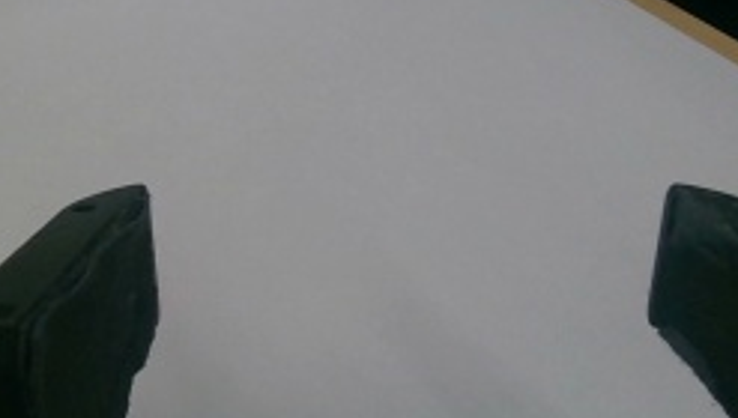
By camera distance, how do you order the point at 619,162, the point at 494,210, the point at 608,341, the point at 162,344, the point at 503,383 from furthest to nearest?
the point at 619,162
the point at 494,210
the point at 608,341
the point at 503,383
the point at 162,344

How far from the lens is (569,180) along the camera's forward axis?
0.262m

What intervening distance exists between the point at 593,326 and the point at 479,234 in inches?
1.83

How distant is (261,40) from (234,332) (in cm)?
14.6

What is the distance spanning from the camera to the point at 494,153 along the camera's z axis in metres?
0.261

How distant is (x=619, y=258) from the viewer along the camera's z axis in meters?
0.237

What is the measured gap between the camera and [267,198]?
0.211 meters

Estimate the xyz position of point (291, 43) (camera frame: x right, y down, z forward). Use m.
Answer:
(-0.034, -0.072, 0.279)

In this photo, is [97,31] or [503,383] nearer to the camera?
[503,383]

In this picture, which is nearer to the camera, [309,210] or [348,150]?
[309,210]

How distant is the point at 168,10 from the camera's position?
27.3 cm

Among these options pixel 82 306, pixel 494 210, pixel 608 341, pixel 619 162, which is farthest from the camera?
pixel 619 162

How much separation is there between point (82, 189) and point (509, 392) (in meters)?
0.139

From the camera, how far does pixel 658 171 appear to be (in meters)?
0.284

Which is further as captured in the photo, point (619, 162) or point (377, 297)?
point (619, 162)

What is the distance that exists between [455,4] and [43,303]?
319 mm

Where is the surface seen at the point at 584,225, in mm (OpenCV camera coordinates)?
(80, 6, 245)

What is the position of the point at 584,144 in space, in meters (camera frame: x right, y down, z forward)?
(0.093, -0.028, 0.283)

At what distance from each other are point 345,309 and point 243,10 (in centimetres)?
16.3

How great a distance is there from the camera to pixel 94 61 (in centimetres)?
23.6

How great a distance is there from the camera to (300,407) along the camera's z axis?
0.165 metres

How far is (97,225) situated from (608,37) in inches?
13.71

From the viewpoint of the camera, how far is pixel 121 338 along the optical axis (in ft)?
0.272
